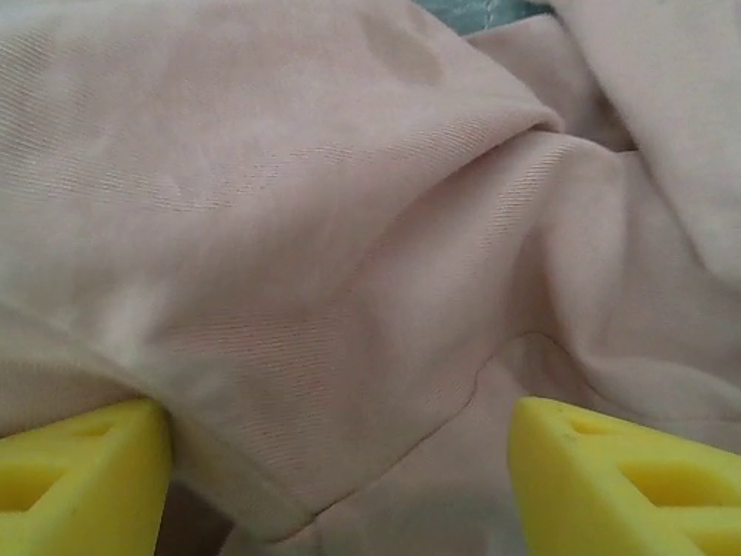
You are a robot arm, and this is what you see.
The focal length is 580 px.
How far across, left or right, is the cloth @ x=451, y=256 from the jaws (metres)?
0.022 meters to the right.
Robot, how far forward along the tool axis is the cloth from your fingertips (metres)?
Around 0.027 meters.
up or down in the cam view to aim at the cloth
Up.
